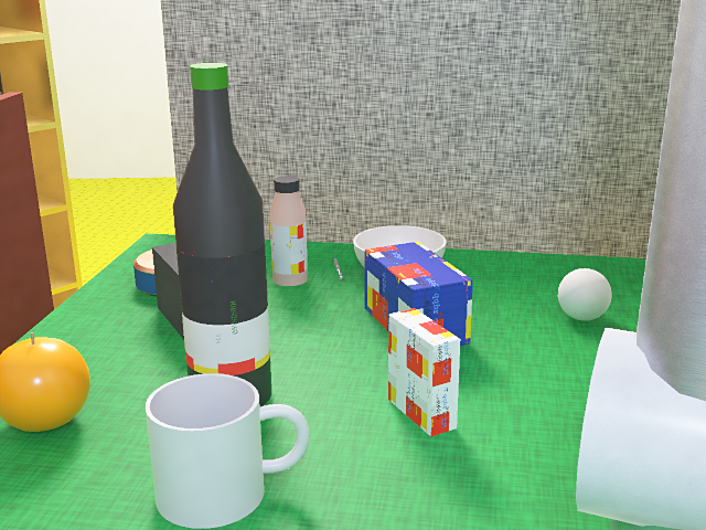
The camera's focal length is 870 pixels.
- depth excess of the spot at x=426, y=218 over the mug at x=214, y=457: 71.7 centimeters
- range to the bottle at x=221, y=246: 71.6 centimeters
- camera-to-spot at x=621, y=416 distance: 42.8 centimeters
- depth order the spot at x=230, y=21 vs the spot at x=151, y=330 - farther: the spot at x=230, y=21
